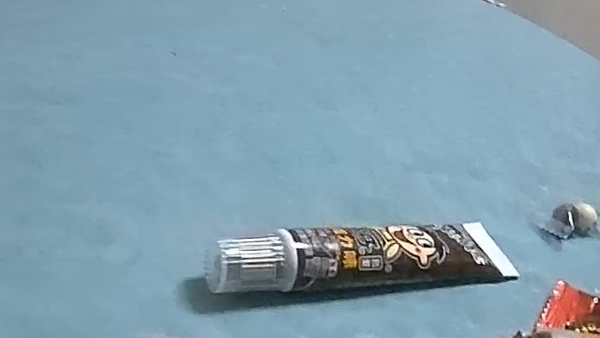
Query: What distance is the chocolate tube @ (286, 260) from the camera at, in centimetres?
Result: Close to 21.5 centimetres.
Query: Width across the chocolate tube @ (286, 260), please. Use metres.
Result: Somewhere near 0.021 metres.
